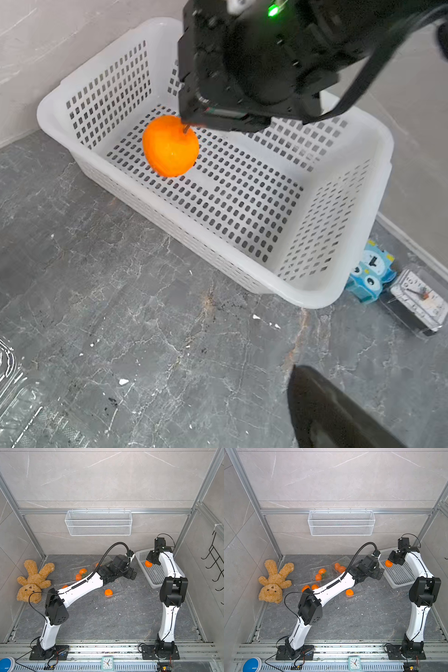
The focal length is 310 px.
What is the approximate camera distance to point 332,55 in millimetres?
160

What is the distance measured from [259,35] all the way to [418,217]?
1.477 ft

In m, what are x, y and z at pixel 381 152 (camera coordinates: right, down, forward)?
(0.164, -0.075, 0.396)

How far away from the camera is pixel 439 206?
0.510 m

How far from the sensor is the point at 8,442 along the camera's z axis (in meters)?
0.241

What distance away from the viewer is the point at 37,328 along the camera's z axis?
0.287m

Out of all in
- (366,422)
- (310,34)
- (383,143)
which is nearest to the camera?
(366,422)

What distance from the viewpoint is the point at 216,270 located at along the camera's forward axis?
383 millimetres

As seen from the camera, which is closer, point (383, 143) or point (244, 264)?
point (244, 264)

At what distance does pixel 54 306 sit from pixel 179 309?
0.138m

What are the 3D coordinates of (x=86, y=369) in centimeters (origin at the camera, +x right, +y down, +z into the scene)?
(-13.7, 13.8, 28.8)

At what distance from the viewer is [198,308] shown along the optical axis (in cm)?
35.4

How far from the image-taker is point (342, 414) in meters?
0.085

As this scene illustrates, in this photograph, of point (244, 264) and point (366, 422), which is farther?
point (244, 264)

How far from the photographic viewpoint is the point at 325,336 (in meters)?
0.388

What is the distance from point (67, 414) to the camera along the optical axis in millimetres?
266

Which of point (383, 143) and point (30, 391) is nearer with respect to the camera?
point (30, 391)

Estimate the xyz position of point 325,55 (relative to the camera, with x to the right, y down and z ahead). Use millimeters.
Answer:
(44, -74, 159)

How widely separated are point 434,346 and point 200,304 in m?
0.264

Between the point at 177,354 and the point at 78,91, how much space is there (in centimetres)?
30.1

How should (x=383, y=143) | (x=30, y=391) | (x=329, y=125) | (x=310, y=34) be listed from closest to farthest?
1. (x=310, y=34)
2. (x=30, y=391)
3. (x=383, y=143)
4. (x=329, y=125)

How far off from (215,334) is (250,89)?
0.805 ft

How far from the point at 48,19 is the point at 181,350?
0.401 meters
